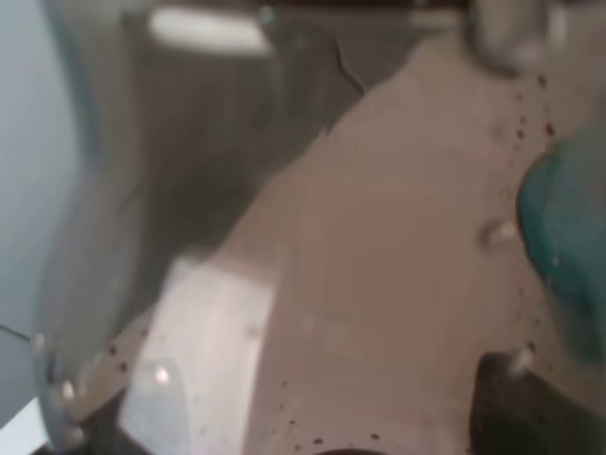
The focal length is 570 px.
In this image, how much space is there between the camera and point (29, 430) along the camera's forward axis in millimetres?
378

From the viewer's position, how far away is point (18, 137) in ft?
1.440

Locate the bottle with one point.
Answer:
[574, 232]

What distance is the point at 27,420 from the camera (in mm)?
384
